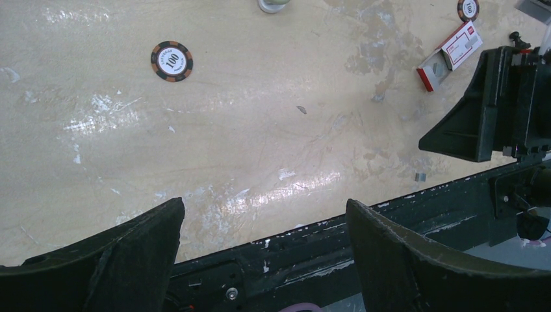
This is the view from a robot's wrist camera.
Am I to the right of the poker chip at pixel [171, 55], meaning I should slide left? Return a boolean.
True

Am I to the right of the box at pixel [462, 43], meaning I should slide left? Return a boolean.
False

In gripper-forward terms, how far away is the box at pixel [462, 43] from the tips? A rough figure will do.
30 cm.

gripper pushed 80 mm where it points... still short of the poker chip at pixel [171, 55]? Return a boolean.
True

